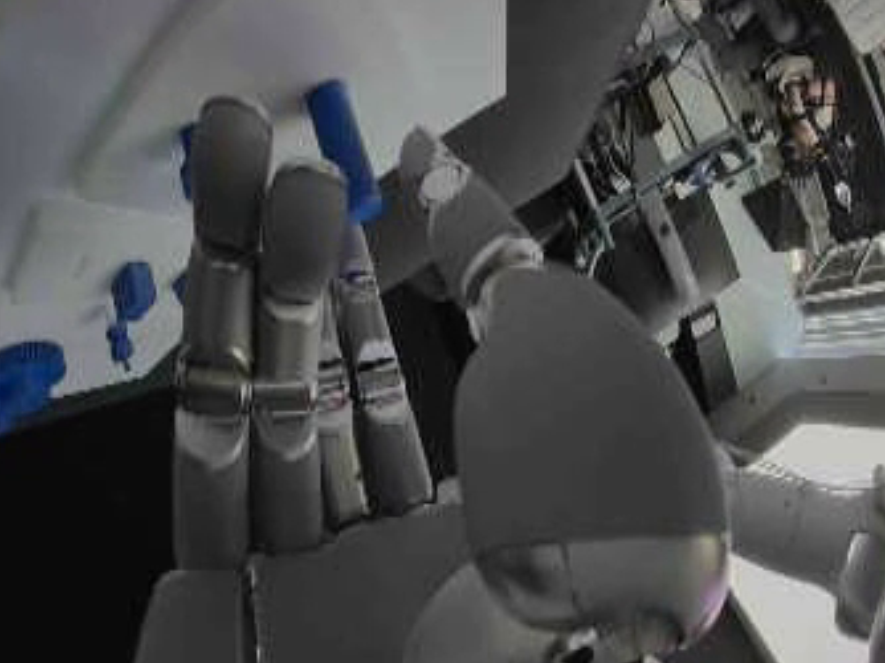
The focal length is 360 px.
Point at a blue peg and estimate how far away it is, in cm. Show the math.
Position in the image: (340, 144)
Opposite edges: (321, 82), (367, 221)
Span in the image = √((367 - 321)² + (221 - 82)²) = 146 px
True span ≈ 4.7 cm
Depth = focal length · true span / span in the image = 360 · 4.7 / 146 = 11.6 cm
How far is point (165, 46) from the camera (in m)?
0.07
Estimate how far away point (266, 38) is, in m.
0.09
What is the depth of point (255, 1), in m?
0.08
